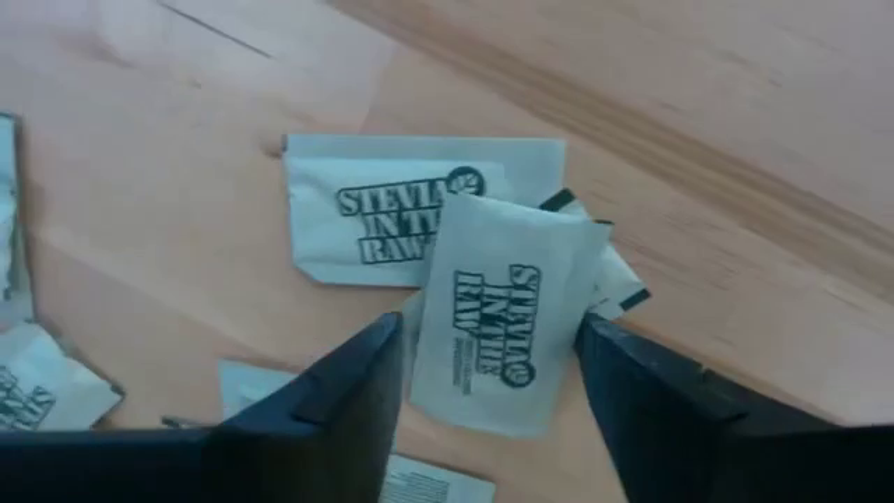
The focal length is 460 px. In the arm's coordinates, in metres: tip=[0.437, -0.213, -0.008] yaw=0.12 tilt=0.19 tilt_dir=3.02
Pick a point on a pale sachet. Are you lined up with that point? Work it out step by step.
Pale sachet: at (513, 277)
Where the gripper would land: (500, 329)
Offset right in the picture ≈ 0.003 m
Offset up in the picture ≈ 0.017 m
Picture right, in the arm's axes = (cos(yaw), sin(yaw)) = (cos(0.12), sin(0.12)) = (0.993, 0.120)
Picture up, in the arm's axes = (-sin(yaw), cos(yaw)) = (-0.120, 0.993)
Move = offset right · picture right + offset up · picture up = 0.003 · (0.993, 0.120) + 0.017 · (-0.120, 0.993) = (0.001, 0.017) m
New position = tip + move = (0.437, -0.213) + (0.001, 0.017) = (0.438, -0.196) m
Distance to move = √(0.001² + 0.017²) = 0.017 m
Lined up (within 0.02 m)? 0.017 < 0.02, so yes
